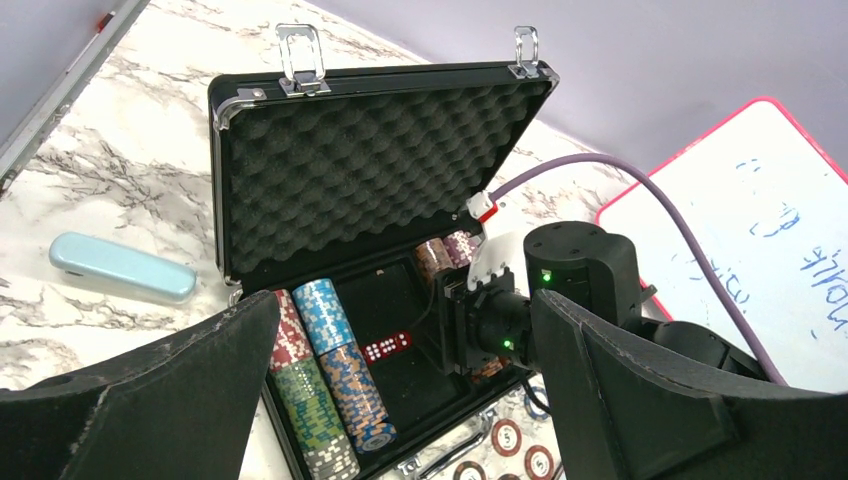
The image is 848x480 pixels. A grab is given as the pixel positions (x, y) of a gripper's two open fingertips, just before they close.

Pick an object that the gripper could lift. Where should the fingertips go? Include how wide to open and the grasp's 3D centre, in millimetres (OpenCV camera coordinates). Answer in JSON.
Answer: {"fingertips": [[118, 304], [144, 247]], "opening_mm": 55, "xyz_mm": [-262, 27, 380]}

